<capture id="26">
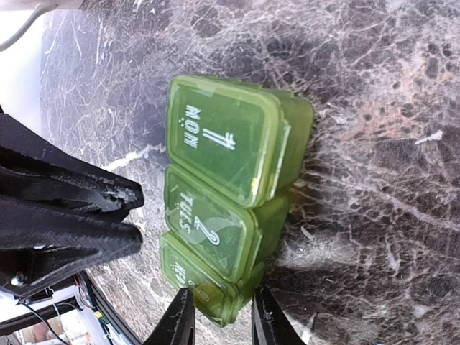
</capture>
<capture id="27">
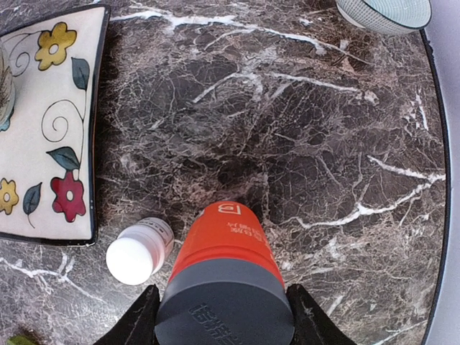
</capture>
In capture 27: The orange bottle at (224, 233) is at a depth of 11.4 cm.
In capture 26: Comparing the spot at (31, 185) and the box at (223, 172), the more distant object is the spot at (31, 185).
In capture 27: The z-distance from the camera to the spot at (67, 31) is 17.0 cm.
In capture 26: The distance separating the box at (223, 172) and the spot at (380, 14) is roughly 6.5 cm.
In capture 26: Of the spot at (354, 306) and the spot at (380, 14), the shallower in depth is the spot at (380, 14).
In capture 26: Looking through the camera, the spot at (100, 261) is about 8.6 cm away.
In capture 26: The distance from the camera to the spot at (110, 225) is 7.8 cm.
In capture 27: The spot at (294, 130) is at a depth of 18.8 cm.
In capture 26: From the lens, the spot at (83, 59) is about 20.0 cm away.
